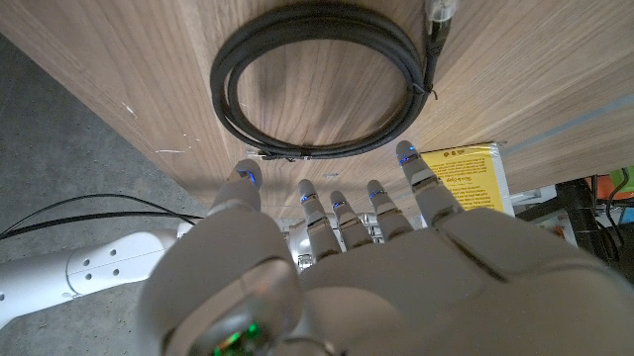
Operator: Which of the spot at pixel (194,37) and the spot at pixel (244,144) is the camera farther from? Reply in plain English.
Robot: The spot at pixel (244,144), by depth.
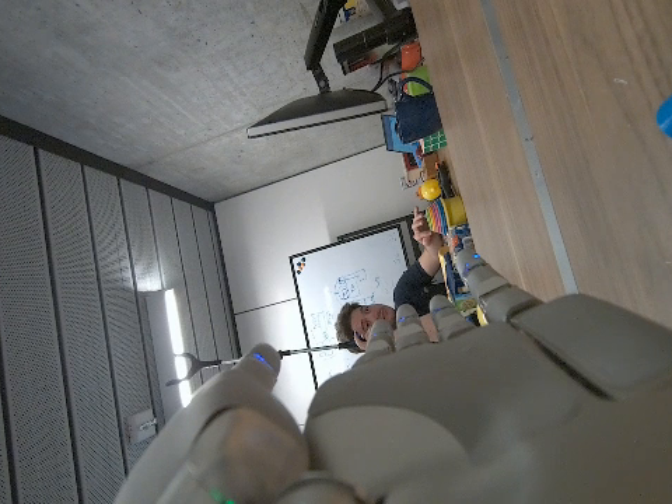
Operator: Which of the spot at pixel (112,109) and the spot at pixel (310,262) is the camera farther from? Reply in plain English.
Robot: The spot at pixel (310,262), by depth.
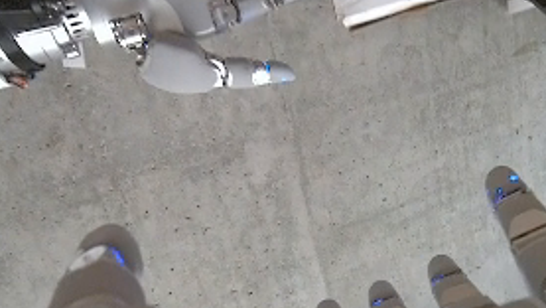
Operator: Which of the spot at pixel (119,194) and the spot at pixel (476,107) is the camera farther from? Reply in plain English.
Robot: The spot at pixel (476,107), by depth.
